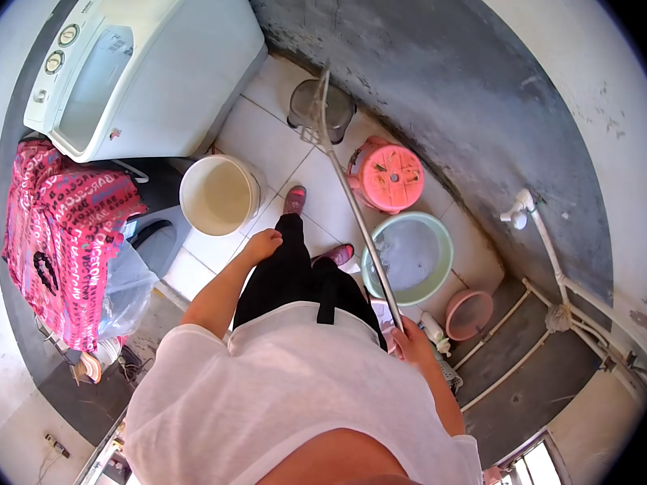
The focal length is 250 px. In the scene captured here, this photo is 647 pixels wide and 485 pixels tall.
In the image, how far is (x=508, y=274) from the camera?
50.15 inches

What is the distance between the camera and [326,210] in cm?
122.3

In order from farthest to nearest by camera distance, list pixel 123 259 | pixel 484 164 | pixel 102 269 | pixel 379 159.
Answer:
pixel 379 159 → pixel 484 164 → pixel 123 259 → pixel 102 269

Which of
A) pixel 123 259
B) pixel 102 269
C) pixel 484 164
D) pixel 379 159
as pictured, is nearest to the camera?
pixel 102 269

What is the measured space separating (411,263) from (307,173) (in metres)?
0.713

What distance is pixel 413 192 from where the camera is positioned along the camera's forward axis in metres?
0.953

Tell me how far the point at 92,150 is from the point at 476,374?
1919 mm

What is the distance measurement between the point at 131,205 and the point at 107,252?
0.196 metres

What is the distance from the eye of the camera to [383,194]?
3.128 ft

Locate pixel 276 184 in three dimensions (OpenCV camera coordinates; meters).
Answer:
(-0.232, -0.292, 1.194)

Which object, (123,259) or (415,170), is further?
(415,170)

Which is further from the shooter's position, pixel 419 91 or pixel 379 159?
pixel 379 159

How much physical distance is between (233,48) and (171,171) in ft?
3.173

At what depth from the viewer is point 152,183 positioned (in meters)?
1.130

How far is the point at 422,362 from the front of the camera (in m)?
0.425

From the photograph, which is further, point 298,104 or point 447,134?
point 298,104

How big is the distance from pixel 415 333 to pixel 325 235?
840 mm

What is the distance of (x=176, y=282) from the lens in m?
1.274

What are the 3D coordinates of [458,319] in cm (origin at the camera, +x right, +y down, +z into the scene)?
(87.5, 49.0, 137.0)

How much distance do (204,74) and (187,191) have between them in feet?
1.491

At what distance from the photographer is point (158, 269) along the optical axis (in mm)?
1096

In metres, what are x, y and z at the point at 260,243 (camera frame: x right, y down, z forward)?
(-0.141, 0.002, 0.544)

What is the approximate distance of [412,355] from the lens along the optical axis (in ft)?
1.433
